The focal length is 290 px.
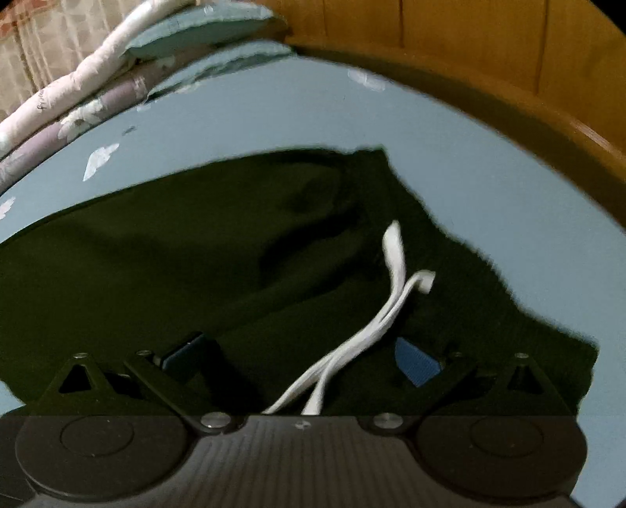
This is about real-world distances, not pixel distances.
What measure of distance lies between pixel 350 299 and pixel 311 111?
308 millimetres

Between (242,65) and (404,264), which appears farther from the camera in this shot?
(242,65)

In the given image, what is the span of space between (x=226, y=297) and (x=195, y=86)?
0.676m

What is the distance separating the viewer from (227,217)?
0.208m

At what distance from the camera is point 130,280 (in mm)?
190

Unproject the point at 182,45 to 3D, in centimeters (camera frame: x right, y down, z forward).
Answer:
(-34.1, -62.3, 57.5)

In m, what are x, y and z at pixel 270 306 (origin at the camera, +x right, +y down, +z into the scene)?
(-0.019, 0.019, 0.156)

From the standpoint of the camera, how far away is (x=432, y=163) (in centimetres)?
25.0

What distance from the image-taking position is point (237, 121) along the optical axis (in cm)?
36.5

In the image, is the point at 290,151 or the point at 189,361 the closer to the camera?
the point at 189,361

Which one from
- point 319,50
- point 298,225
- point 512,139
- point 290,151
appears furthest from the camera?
point 319,50

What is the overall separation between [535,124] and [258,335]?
0.369m

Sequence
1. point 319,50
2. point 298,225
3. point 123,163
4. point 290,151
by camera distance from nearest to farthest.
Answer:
point 298,225 → point 290,151 → point 123,163 → point 319,50

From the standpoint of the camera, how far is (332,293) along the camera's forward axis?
0.504ft

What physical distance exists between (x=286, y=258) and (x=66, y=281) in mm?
212

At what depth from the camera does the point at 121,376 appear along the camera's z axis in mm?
79

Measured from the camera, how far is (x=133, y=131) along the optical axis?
0.441m

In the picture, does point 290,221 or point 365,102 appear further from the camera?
point 365,102

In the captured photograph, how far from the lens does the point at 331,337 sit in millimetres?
142

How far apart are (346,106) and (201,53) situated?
59.7 cm

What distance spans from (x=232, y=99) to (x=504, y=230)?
1.543 ft

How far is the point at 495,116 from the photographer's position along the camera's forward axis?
0.286 m

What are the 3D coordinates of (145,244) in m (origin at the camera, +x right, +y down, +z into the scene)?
(-0.128, -0.021, 0.209)
